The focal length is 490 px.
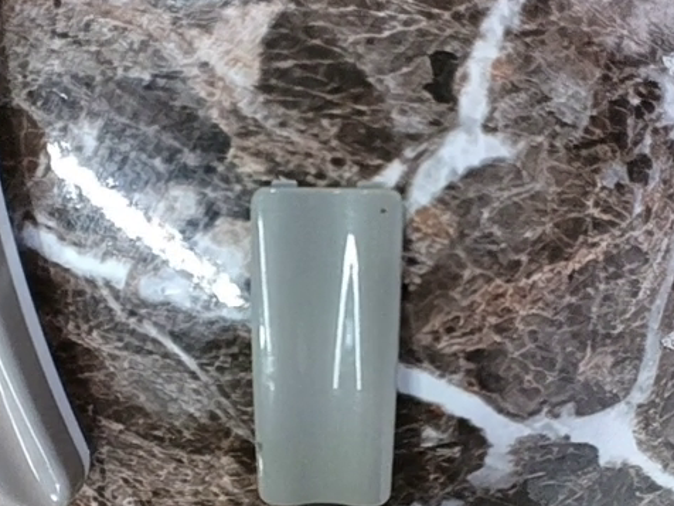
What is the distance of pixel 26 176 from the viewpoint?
7.6 cm

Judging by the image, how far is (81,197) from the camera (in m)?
0.077

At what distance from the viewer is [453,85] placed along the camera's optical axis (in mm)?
73

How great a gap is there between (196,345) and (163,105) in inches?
1.63

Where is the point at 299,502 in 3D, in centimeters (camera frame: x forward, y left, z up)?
(7.7, 0.7, -4.3)

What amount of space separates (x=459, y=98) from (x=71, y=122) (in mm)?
66

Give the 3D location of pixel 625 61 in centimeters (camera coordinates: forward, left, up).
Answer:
(7.1, -5.1, 3.5)

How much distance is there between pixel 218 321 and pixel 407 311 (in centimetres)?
3.2

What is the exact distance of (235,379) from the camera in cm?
8.4

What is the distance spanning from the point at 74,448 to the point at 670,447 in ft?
0.420

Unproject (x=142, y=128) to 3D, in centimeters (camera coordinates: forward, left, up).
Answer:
(7.5, 3.2, 2.1)

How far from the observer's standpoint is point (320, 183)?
0.251 feet

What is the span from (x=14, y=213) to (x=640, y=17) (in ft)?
0.395

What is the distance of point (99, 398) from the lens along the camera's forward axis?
85mm

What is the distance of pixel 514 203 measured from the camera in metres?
0.077

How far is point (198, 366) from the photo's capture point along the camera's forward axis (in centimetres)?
8.3

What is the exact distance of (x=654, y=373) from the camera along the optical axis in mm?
84

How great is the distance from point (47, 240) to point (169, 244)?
25mm
